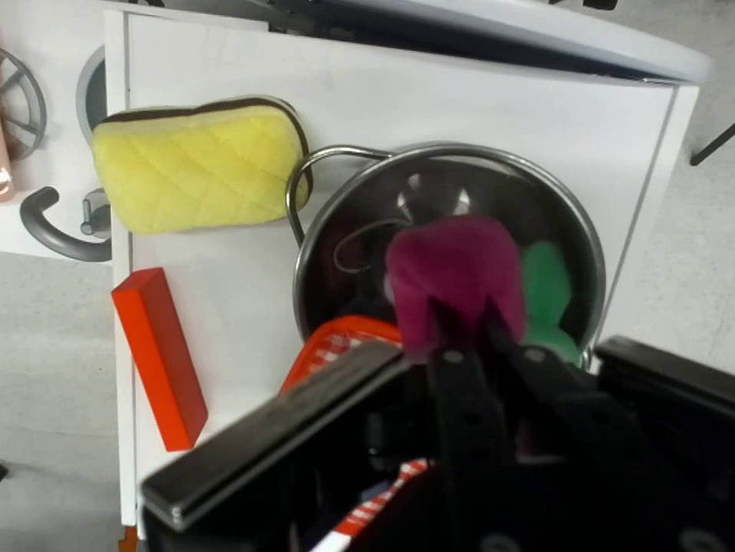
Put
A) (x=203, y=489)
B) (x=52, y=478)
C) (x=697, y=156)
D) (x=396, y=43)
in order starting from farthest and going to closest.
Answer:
(x=52, y=478) > (x=697, y=156) > (x=396, y=43) > (x=203, y=489)

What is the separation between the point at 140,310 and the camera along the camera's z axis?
0.26 m

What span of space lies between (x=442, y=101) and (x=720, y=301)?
1103mm

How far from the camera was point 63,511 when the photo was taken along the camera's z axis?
4.720 ft

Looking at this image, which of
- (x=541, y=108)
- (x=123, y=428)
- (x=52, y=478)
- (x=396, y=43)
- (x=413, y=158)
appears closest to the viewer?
(x=413, y=158)

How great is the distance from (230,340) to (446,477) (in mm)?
232

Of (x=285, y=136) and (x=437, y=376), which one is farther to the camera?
(x=285, y=136)

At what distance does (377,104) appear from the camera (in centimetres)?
25.6

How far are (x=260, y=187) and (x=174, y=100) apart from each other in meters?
0.07

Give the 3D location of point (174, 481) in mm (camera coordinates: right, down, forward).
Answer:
(-31, 33, 89)

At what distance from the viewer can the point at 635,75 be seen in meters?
0.24

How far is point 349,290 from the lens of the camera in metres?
0.24

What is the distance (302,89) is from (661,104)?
6.14 inches

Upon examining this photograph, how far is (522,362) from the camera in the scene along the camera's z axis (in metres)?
0.13

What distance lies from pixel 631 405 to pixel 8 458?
164.3 centimetres

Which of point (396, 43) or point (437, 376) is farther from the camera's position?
point (396, 43)

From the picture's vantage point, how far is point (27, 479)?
4.633 ft

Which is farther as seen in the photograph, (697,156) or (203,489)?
(697,156)

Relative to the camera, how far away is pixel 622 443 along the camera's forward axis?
9.3 cm

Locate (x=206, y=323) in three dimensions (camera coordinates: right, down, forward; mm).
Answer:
(-85, 25, 296)

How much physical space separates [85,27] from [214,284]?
473 mm

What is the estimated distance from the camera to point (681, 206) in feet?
3.47

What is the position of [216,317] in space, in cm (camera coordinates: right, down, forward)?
(-7.9, 2.2, 29.4)
